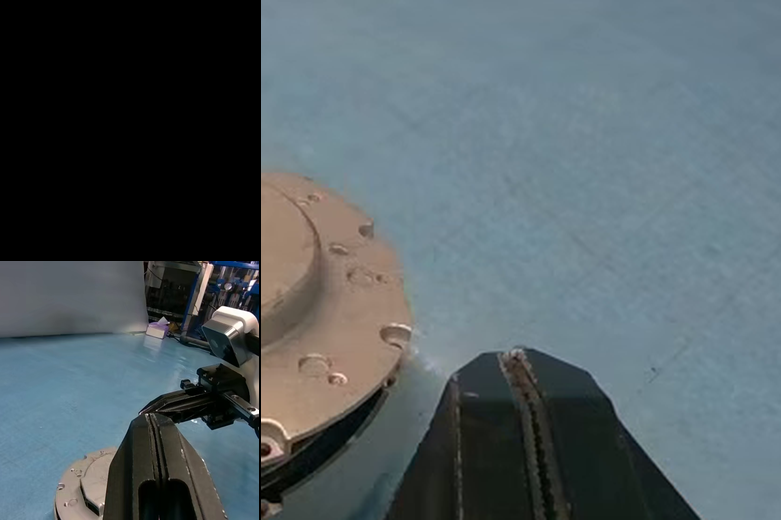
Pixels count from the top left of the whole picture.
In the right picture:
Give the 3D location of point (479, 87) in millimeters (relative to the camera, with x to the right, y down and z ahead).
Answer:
(-18, -71, 309)

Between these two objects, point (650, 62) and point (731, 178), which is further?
point (650, 62)

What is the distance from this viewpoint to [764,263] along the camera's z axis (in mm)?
255

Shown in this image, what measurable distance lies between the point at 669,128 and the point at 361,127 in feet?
0.398

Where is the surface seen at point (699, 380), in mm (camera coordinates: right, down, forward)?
(49, 34, 214)

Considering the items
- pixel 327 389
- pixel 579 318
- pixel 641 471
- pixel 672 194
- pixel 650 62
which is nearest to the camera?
pixel 641 471

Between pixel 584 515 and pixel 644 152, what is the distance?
23.8 cm

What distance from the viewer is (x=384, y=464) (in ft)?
0.450

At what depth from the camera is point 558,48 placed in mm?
340

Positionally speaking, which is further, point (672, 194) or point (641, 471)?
point (672, 194)

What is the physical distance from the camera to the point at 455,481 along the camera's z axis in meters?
0.068

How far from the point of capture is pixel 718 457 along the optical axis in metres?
0.195

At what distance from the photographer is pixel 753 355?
0.224 meters

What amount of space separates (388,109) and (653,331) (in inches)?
5.39

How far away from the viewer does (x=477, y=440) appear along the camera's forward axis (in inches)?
2.87

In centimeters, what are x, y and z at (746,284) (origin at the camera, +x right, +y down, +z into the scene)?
(7.1, 0.8, 24.5)

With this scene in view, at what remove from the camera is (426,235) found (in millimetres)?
239

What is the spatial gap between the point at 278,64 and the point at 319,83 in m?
0.022

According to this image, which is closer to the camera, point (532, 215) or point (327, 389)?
point (327, 389)

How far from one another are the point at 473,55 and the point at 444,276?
0.136 meters

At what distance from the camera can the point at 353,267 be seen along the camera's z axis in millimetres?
134

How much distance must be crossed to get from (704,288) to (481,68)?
14.0 cm

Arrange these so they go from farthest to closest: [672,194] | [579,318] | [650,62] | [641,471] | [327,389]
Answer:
[650,62] > [672,194] > [579,318] > [327,389] > [641,471]
